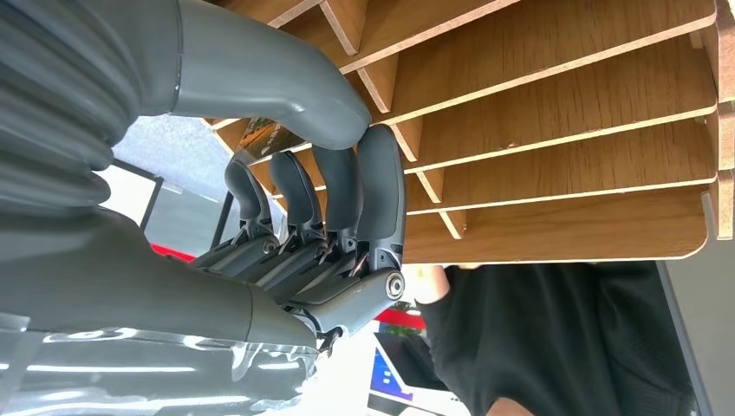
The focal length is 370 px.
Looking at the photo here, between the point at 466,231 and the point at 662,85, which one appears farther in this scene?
the point at 466,231

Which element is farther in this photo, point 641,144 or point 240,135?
point 240,135

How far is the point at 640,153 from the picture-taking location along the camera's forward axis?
0.433ft

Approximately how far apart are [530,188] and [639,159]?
0.123ft

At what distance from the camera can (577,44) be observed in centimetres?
11.0

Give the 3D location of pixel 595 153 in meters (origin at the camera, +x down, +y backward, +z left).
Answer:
(-0.022, -0.141, -0.087)

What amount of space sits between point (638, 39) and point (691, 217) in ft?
0.26

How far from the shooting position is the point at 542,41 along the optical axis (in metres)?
0.12

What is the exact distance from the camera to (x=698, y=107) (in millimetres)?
106

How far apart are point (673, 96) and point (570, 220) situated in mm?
67

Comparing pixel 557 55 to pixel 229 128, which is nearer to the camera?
pixel 557 55

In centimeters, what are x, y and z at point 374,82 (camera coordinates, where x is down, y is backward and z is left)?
(-4.9, -13.9, -0.3)

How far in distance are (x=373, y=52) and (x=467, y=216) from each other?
10.2cm

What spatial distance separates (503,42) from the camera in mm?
127

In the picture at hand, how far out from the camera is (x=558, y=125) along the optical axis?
5.03 inches

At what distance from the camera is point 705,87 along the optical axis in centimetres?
10.7

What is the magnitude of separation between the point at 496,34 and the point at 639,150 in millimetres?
66

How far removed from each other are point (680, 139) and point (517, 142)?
2.12 inches

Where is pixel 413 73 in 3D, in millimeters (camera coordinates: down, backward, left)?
(-55, -147, -19)

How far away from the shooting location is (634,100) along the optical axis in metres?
0.12

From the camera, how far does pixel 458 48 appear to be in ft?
0.45
